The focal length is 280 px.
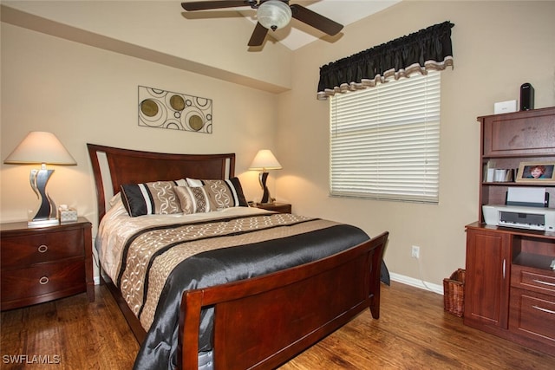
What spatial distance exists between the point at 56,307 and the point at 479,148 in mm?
3967

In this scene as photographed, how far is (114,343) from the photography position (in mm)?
1909

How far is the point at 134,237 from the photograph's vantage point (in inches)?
78.1

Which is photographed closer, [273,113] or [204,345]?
[204,345]

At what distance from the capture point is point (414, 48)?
2.77m

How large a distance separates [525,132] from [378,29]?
1.89 m

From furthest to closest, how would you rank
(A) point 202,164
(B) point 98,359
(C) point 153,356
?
(A) point 202,164
(B) point 98,359
(C) point 153,356

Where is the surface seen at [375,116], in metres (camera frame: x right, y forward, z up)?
(1.15, 3.27, 0.80)

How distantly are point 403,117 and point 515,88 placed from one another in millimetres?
935

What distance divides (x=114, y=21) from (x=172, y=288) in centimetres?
272

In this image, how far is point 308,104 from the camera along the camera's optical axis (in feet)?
13.2

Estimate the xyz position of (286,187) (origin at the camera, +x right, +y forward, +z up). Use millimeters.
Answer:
(143, 4414, -41)

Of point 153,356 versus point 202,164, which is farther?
point 202,164

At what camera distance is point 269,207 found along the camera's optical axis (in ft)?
12.7

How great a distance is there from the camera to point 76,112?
111 inches

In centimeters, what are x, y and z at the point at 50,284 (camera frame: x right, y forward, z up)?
(-189, 233, -83)

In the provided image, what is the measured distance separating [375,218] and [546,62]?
1.98 meters

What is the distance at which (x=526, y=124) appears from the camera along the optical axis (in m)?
2.04

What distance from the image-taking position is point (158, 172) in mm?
3270

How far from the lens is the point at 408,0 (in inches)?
114

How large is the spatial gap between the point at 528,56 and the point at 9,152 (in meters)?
4.47

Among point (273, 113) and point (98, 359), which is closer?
point (98, 359)

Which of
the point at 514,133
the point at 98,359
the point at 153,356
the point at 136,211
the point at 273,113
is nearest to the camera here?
the point at 153,356
